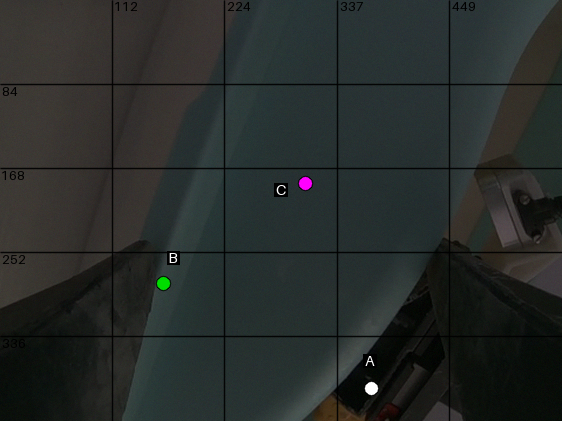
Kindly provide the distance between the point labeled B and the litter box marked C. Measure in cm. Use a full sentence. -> The segment joining the point labeled B and the litter box marked C has a length of 6.0cm.
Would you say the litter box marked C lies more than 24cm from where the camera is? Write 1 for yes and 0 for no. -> 0
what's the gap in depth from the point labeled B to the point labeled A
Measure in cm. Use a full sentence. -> The extra depth of the point labeled A over the point labeled B is 9.0cm.
